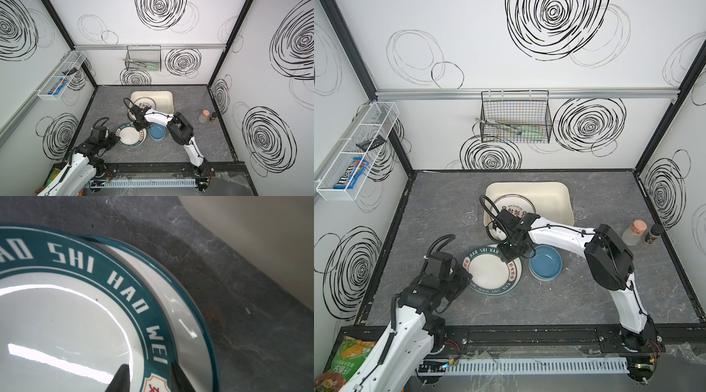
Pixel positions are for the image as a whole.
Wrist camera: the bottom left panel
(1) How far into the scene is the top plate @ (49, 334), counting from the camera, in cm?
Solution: 10.8 centimeters
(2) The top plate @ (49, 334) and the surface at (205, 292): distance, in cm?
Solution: 13.9 centimeters
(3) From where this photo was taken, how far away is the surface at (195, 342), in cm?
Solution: 8.1 centimeters
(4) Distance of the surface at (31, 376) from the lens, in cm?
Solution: 11.3 centimeters
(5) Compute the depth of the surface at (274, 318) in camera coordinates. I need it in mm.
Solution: 99 millimeters
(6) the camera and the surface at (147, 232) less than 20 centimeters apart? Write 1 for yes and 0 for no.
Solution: 1
